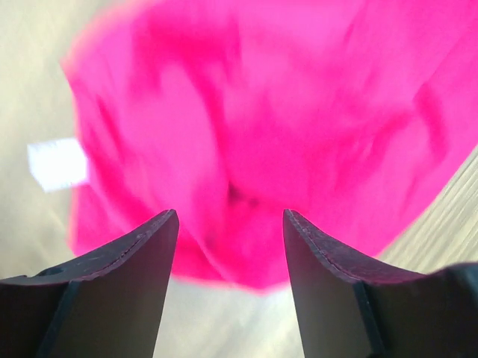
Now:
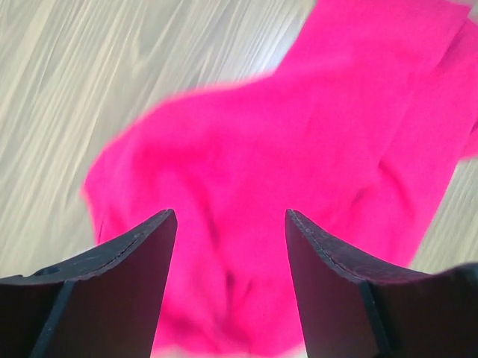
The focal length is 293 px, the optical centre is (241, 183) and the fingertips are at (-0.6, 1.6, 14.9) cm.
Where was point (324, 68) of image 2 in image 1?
out of view
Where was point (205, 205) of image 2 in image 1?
[215, 109]
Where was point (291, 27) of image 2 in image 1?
out of view
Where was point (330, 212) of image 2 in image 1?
[355, 136]
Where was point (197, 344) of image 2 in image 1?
[188, 264]
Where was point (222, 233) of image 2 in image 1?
[229, 144]
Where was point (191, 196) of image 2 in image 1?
[200, 97]
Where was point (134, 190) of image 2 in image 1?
[135, 81]
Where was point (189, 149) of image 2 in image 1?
[203, 40]
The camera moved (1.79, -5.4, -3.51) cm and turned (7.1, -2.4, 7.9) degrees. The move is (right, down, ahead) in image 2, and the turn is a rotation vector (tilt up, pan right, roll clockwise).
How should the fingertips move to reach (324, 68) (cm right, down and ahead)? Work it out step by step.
Match in image 1: out of view, so can't triangulate
Depth by eye ≈ 30.9 cm
Right of the camera ≈ 8.9 cm
Down from the camera ≈ -12.2 cm
From the fingertips = (right, down, depth) - fingertips = (8.9, -12.2, 30.9) - (-0.6, 1.6, 14.9) = (9.5, -13.8, 16.0) cm
If I closed now, would that point be between the fingertips? no
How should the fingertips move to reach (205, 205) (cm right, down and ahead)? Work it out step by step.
Match in image 1: (215, 109)
Lens distortion: small
With the camera's turn undone = (215, 109) rotated by (-7.1, 2.4, -7.9) degrees = (221, 150)
Disparity in y = 150 - 205 = -55 px
Pixels from centre = 150 - 183 = -33 px
Depth = (focal length × move down - pixels from centre × move ahead) / disparity = (293 × (-5.4) - (-33) × (-3.51)) / (-55) = (-1582.2 - 115.83) / (-55) = -1698.03 / (-55) = 30.9 cm
Right of the camera = (x - centre x) × depth / focal length = (205 - 241) × 30.9 / 293 = -3.8 cm
Down from the camera = (y - centre y) × depth / focal length = (205 - 183) × 30.9 / 293 = 2.3 cm
From the fingertips = (right, down, depth) - fingertips = (-3.8, 2.3, 30.9) - (-0.6, 1.6, 14.9) = (-3.2, 0.7, 16.0) cm
If I closed now, would that point be between the fingertips? no
